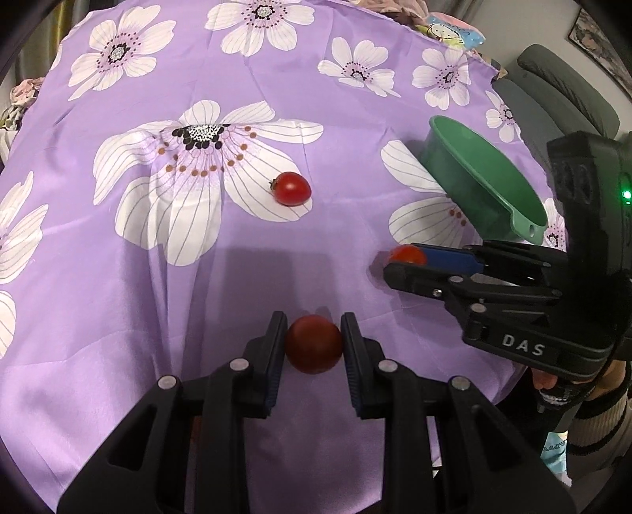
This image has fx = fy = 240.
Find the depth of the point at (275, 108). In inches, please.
11.1 in

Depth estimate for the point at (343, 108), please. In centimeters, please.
32.2 cm

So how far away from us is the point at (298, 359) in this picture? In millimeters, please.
102 mm

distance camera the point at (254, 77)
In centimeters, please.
32.9 cm

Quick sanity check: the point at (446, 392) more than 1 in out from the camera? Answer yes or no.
yes

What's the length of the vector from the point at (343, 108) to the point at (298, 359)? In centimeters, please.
35.8 cm

